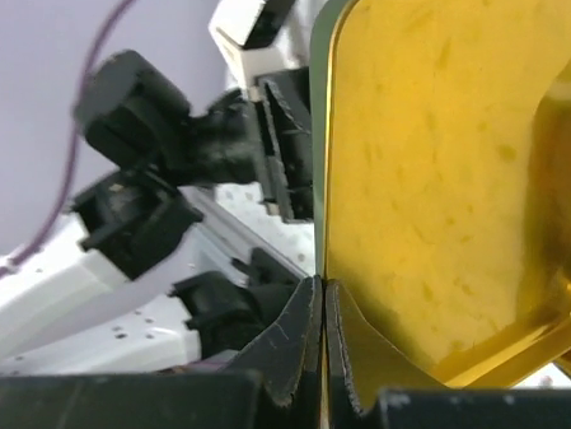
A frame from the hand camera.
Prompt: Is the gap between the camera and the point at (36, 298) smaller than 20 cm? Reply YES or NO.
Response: NO

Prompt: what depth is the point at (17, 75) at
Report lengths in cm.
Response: The point at (17, 75) is at a depth of 62.6 cm.

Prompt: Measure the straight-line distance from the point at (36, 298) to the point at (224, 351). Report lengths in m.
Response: The straight-line distance between the point at (36, 298) and the point at (224, 351) is 0.209 m.

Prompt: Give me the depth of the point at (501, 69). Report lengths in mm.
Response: The estimated depth of the point at (501, 69) from the camera is 164 mm.

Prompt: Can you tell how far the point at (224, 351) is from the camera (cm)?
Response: The point at (224, 351) sits 53.8 cm from the camera.

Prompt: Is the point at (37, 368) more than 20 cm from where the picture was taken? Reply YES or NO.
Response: YES

